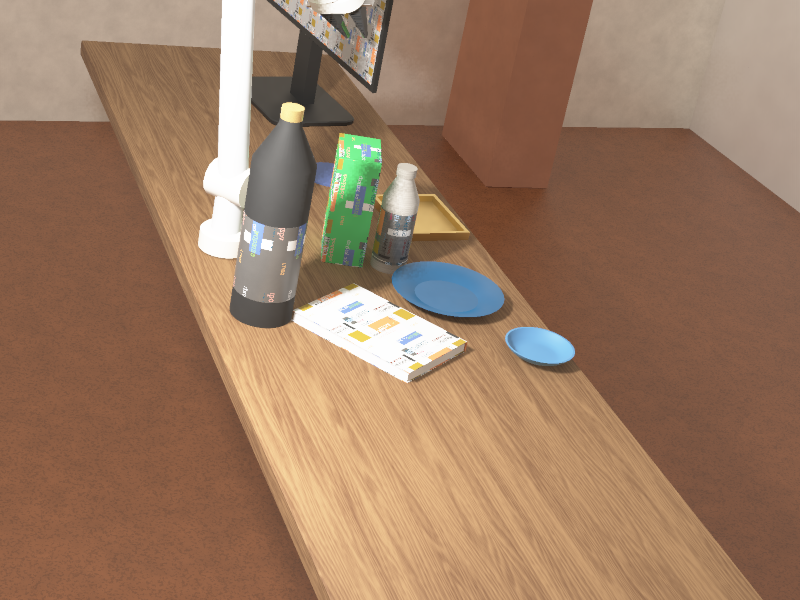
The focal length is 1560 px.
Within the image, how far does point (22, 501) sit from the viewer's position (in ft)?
10.191

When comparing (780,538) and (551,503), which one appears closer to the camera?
(551,503)

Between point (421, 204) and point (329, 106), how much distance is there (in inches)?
15.76

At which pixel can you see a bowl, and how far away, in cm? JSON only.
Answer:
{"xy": [539, 346], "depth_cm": 223.7}

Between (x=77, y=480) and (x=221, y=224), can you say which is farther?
(x=77, y=480)

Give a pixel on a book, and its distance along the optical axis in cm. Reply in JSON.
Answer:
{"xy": [379, 332], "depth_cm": 216.1}

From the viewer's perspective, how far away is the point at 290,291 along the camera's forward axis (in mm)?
2141

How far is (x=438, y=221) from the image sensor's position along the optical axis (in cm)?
255.8

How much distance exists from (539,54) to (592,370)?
120.5 cm

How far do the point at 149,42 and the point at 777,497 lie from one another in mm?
2375

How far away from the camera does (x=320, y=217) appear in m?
2.496

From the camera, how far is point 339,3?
2.364m

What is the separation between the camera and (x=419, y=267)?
7.773 ft

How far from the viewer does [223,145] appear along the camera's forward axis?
7.308 ft

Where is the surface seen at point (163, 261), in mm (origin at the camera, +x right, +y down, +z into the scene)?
(-625, -102, 4114)

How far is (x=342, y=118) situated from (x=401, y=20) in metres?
2.309

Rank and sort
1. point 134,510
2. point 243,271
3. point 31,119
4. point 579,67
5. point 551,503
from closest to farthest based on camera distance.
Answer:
point 551,503, point 243,271, point 134,510, point 31,119, point 579,67

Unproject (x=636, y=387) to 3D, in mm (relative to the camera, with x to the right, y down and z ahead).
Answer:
(604, 224, 3976)

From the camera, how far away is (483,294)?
234.0 centimetres
